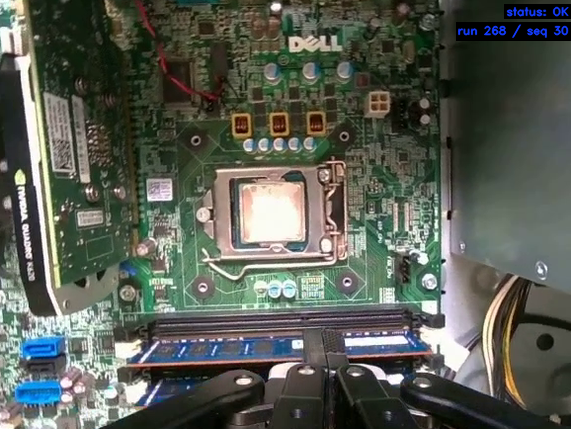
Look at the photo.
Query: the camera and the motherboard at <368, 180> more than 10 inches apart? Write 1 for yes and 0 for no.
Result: 0
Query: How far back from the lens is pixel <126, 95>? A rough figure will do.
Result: 8 inches
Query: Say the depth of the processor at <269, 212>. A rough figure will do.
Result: 8 inches
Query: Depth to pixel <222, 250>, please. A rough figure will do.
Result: 8 inches
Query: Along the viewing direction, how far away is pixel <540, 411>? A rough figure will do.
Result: 9 inches
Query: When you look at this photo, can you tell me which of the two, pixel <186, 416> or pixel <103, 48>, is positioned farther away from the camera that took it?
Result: pixel <103, 48>
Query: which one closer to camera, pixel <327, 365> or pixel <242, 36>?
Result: pixel <327, 365>
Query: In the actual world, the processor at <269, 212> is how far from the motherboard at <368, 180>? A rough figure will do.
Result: 2 inches
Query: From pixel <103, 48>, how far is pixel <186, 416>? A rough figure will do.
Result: 6 inches
